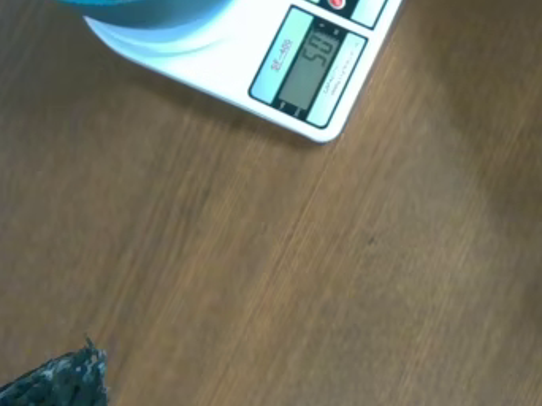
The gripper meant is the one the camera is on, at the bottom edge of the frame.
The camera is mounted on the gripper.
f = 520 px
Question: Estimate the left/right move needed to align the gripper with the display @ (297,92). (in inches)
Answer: left 1.3

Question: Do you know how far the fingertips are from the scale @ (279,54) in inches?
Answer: 10.7

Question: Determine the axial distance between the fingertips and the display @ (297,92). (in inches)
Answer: 10.0

